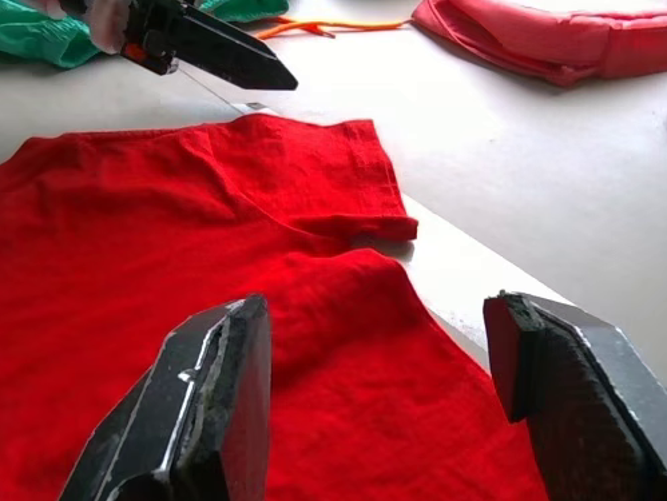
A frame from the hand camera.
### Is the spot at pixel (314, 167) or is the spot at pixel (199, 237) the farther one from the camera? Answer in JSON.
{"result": "spot at pixel (314, 167)"}

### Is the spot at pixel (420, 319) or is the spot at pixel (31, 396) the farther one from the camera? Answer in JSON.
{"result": "spot at pixel (420, 319)"}

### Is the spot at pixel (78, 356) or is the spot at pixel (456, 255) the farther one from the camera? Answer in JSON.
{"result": "spot at pixel (456, 255)"}

